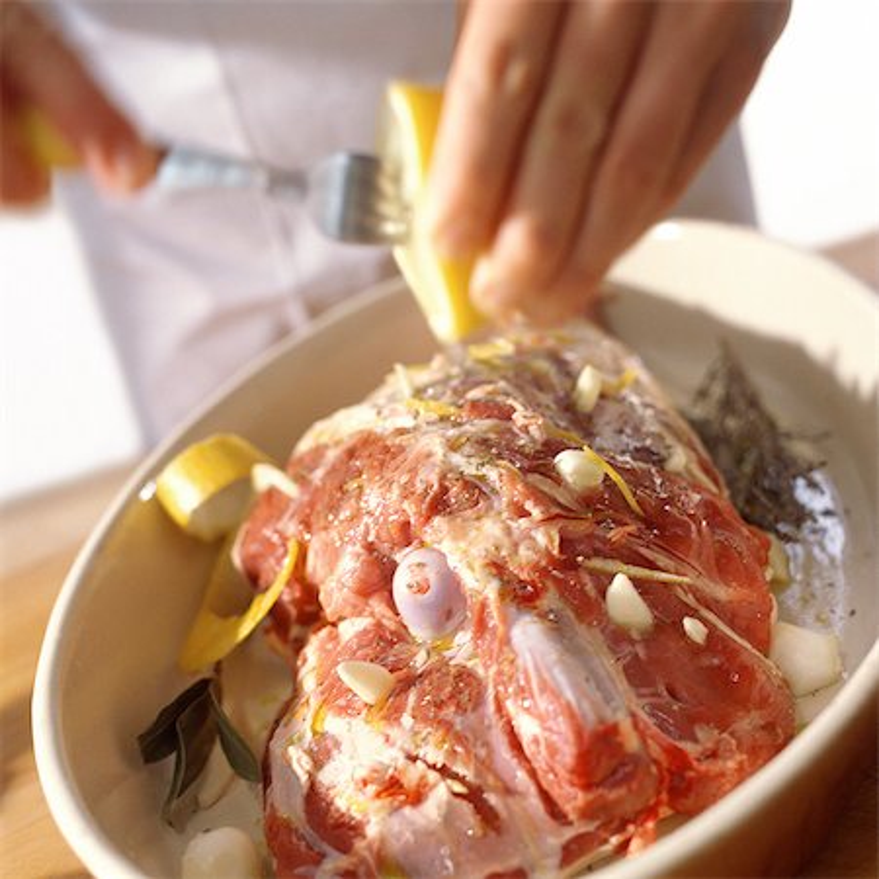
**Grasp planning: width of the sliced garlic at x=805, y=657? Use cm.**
around 1.6 centimetres

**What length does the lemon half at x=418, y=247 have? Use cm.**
around 7.9 centimetres

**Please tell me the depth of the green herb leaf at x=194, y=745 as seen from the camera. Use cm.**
around 51.7 centimetres

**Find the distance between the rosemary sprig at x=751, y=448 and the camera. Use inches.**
around 22.7 inches

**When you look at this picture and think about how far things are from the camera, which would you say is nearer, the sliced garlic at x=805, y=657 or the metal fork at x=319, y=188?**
the sliced garlic

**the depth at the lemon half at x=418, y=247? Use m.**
around 0.573 metres

